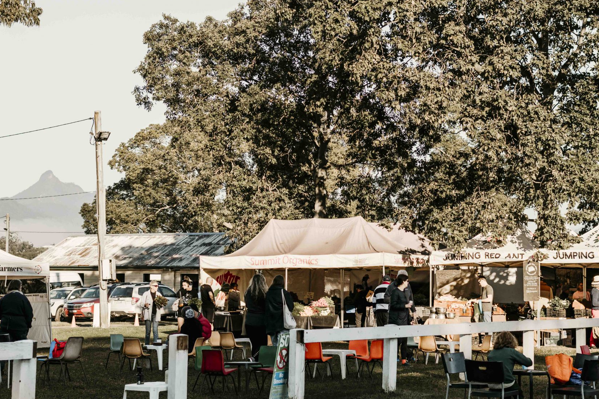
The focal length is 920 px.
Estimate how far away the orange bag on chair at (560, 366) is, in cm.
949.2
